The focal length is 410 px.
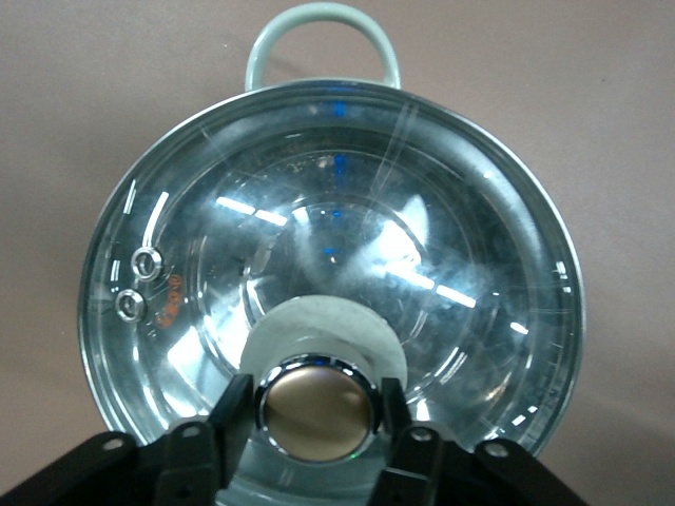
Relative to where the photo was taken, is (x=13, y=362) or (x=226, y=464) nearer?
(x=226, y=464)

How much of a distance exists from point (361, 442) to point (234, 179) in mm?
128

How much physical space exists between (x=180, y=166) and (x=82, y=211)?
190 millimetres

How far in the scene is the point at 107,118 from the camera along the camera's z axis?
30.4cm

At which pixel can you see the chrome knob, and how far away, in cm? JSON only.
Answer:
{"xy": [316, 409], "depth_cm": 14.2}

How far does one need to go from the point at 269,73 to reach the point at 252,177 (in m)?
0.139

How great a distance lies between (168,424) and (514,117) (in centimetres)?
29.9

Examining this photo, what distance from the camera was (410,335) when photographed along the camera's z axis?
207 mm

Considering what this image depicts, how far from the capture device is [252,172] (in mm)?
194

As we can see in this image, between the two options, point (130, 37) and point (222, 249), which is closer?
point (222, 249)

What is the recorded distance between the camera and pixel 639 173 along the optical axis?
0.306m

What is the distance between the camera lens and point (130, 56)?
0.295 m

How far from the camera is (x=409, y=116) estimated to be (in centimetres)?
17.3

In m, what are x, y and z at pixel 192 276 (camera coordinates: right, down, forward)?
(-0.074, 0.010, 0.204)

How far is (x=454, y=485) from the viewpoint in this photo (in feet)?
0.342

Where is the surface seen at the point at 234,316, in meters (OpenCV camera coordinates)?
(-0.054, 0.030, 0.208)

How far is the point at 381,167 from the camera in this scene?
19.1 cm

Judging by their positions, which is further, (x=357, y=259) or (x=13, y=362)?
(x=13, y=362)
